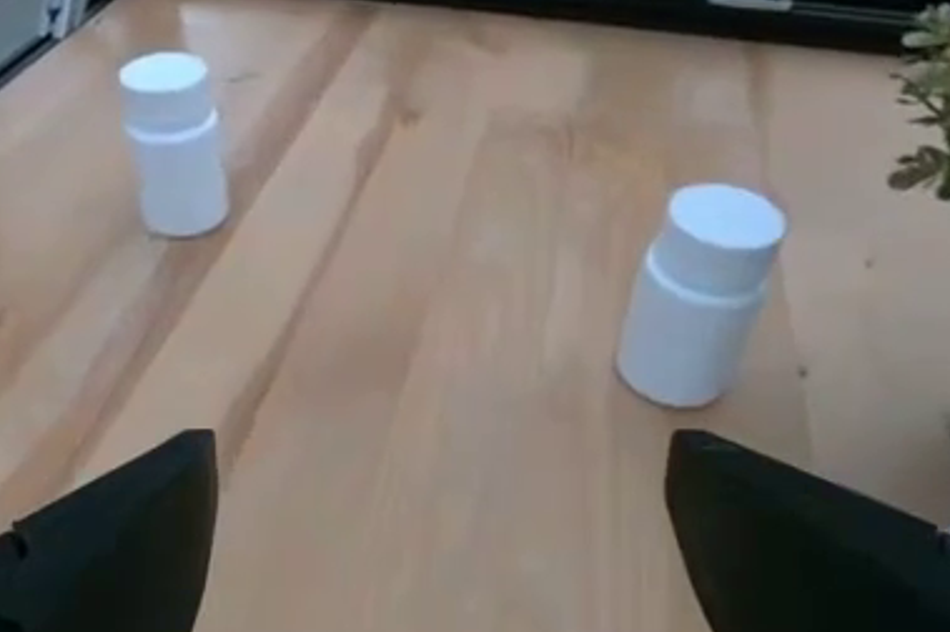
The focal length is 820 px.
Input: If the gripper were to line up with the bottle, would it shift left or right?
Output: right
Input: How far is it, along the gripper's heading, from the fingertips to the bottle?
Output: approx. 14.7 cm
